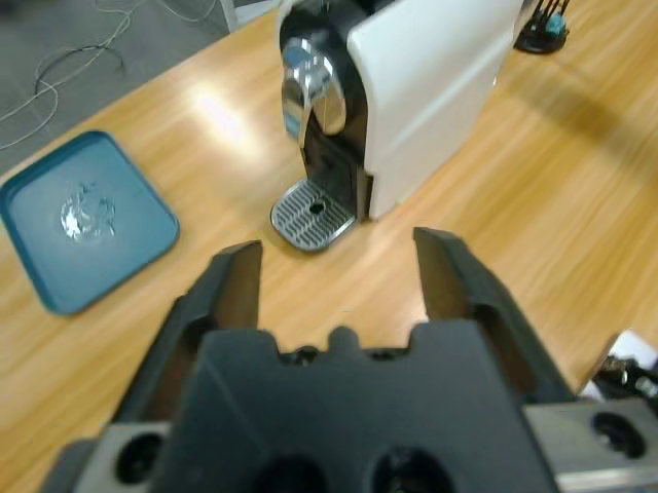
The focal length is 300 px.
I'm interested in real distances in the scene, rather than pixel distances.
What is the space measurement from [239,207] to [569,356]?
40.4cm

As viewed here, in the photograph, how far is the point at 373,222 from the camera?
0.37 metres

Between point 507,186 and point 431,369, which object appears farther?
point 507,186

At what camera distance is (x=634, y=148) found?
1.331 feet

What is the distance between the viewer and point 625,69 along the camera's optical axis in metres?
0.47

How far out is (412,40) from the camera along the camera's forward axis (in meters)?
0.19

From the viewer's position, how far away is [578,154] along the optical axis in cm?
40.4

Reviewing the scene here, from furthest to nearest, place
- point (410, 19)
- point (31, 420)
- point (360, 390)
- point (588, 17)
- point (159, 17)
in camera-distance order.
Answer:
point (159, 17)
point (588, 17)
point (31, 420)
point (410, 19)
point (360, 390)

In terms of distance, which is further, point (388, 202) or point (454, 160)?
point (454, 160)

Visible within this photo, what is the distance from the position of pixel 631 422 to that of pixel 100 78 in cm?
223.3

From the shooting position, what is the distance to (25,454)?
286mm

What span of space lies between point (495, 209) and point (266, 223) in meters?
0.28

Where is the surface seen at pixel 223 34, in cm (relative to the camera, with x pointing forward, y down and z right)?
(166.5, -127.8, -61.9)

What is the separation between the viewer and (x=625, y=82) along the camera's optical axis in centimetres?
45.4

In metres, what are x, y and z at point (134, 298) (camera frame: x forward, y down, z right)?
(0.343, 0.036, -0.228)

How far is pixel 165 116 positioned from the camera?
1.450 ft

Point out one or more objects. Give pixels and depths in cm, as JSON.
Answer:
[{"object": "white coffee machine", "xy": [411, 92], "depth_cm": 21.9}, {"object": "blue tray", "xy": [81, 218], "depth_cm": 38.0}]

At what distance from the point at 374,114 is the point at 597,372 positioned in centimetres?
31.9
